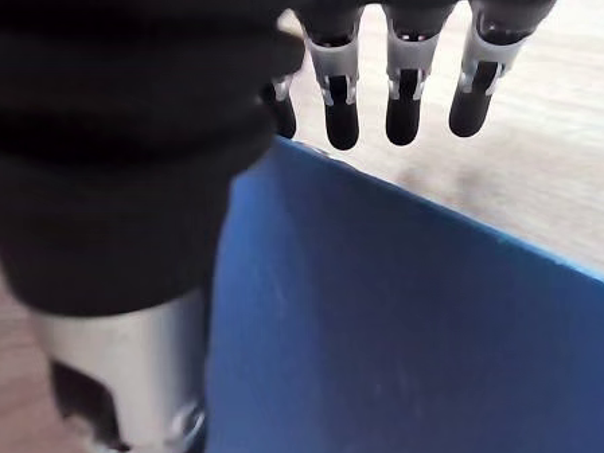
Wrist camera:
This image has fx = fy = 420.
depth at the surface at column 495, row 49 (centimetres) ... 12
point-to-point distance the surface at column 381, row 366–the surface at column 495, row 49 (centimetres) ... 10
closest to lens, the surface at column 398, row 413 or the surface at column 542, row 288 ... surface at column 542, row 288
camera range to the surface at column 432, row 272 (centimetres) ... 11
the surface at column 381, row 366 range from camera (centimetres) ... 12
